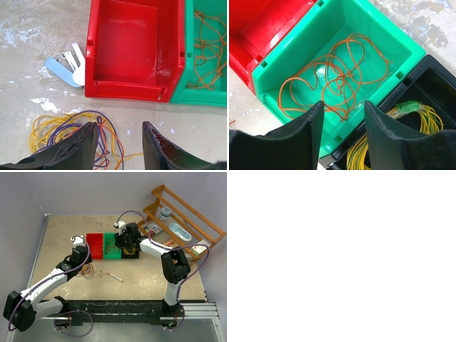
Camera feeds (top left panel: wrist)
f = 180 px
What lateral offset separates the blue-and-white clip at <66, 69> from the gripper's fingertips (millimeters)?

left 77 millimeters

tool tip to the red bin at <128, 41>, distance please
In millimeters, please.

189 millimeters

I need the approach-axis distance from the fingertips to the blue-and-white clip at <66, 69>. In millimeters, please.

113 millimeters

